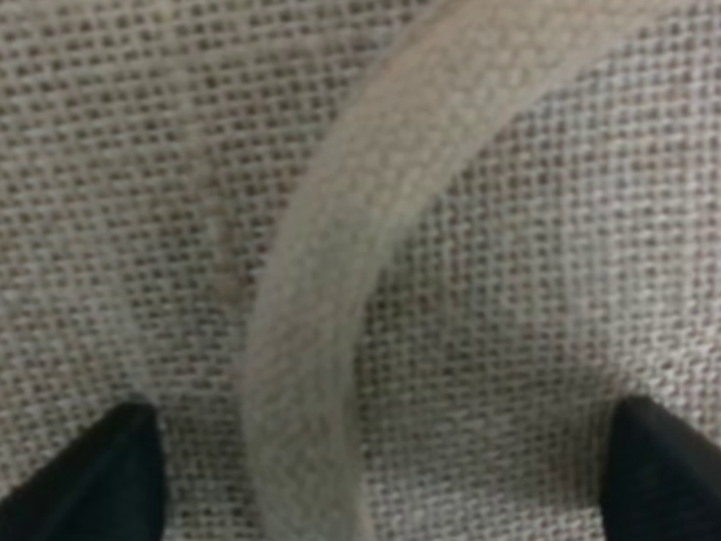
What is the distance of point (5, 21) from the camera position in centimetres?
9.7

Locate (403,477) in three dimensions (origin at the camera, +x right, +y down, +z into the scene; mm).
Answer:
(6, 31, 121)

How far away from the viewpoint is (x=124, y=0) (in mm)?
97

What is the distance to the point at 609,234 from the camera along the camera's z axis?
0.11 metres

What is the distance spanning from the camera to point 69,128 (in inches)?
3.98

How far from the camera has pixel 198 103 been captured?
10.1 centimetres

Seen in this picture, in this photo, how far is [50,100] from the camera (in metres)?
0.10

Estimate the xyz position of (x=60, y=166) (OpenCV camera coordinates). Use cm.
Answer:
(-3.8, -1.3, 10.3)

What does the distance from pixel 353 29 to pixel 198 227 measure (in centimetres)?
3.3

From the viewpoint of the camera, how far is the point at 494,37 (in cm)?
10.0

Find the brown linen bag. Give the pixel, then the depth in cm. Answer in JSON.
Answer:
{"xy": [567, 206], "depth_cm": 10.9}

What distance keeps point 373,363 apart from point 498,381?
0.02 meters

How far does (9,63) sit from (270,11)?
0.03 metres

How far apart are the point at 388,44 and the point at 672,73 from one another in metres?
0.04

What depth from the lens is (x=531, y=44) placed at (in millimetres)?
100
